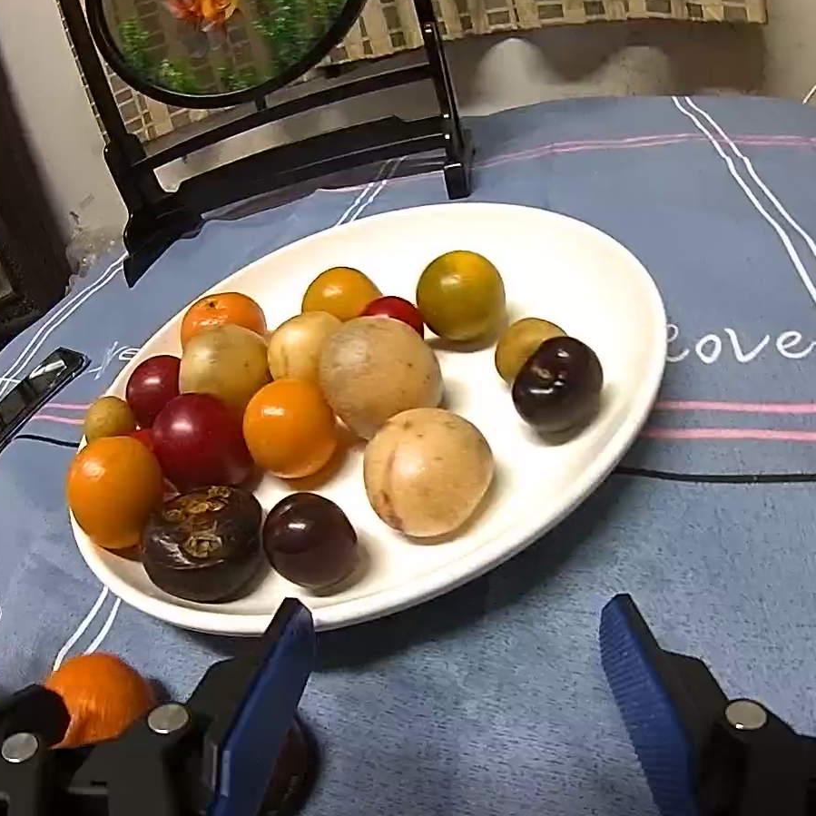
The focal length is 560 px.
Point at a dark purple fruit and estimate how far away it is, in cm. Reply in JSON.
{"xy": [309, 537], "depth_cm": 14.8}
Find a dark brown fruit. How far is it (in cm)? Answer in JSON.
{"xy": [202, 537], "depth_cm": 15.5}
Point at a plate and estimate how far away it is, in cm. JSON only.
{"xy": [565, 271], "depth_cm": 23.7}
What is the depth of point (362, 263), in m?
0.30
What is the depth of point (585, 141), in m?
0.41
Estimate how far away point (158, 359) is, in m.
0.22
